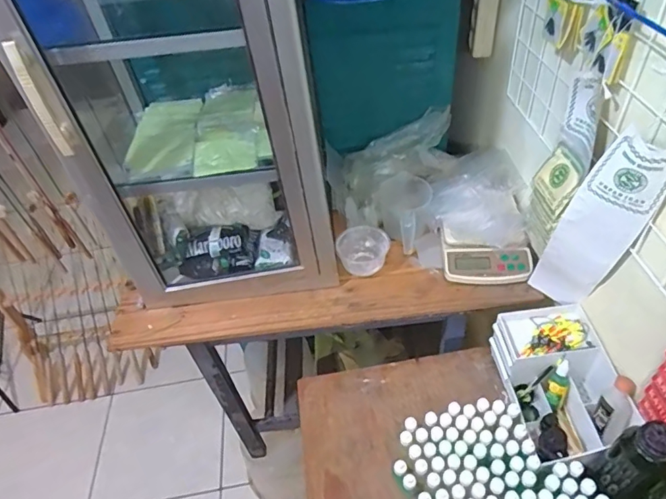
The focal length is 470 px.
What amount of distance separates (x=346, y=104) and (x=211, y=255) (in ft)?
1.413

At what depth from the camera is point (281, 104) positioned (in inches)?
24.28

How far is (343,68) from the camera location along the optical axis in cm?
91.1

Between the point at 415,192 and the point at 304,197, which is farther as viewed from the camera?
the point at 415,192

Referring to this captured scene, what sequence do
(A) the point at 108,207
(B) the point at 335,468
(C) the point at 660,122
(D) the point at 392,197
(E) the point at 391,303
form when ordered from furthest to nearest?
(A) the point at 108,207, (D) the point at 392,197, (E) the point at 391,303, (B) the point at 335,468, (C) the point at 660,122

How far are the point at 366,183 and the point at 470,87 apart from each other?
0.328m

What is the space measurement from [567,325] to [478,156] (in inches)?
16.57

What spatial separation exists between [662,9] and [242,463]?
1.466m

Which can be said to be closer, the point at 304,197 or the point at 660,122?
the point at 660,122

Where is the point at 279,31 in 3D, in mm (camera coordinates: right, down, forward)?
(-61, -250, 548)

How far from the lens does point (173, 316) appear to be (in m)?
0.870

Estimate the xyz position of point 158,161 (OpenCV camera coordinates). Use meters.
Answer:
(-0.269, -0.137, 0.755)

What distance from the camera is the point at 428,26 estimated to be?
87.7 cm

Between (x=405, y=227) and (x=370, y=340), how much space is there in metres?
0.472

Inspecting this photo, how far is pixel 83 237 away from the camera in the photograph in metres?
1.608

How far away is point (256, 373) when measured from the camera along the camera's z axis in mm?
1675

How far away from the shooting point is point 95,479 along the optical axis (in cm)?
153.4

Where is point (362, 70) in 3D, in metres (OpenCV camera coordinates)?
(0.058, -0.352, 0.929)

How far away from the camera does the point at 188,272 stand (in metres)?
0.851

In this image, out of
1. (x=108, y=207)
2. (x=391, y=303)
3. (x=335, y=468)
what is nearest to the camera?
(x=335, y=468)

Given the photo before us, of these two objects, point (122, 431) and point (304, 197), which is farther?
point (122, 431)

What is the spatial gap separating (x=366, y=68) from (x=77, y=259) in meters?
1.255

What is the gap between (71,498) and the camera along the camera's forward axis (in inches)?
58.89
